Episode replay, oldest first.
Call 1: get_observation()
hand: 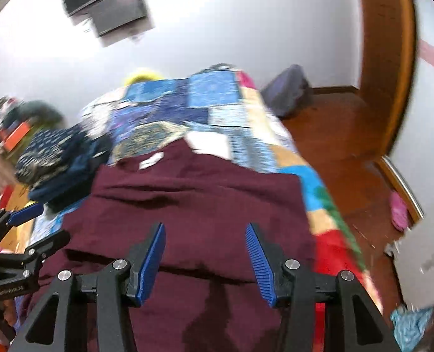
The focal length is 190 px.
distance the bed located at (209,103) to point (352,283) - 70.4 centimeters
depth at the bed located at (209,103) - 68.3 centimeters
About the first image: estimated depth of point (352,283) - 5.5 centimeters
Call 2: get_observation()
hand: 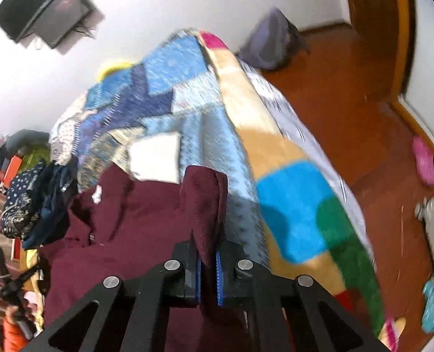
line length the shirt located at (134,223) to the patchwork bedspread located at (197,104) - 32.7 centimeters
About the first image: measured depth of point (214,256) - 16.1 centimeters
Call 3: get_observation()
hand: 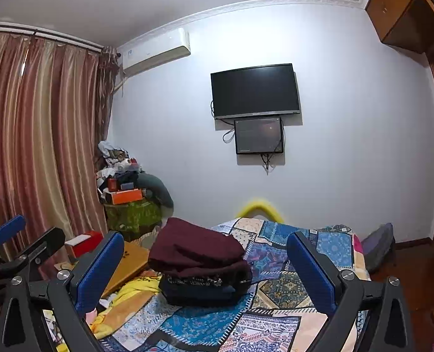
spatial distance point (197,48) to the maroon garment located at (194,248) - 184.4 centimeters
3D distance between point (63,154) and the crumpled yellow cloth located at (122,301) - 155.2 centimeters
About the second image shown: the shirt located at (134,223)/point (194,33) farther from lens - point (194,33)
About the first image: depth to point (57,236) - 13.0 centimeters
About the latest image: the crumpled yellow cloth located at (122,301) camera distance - 48.3 centimeters
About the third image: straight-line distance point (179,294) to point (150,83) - 200.1 centimeters
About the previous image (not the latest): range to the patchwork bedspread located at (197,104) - 44.3 centimeters
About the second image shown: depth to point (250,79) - 52.0 centimeters
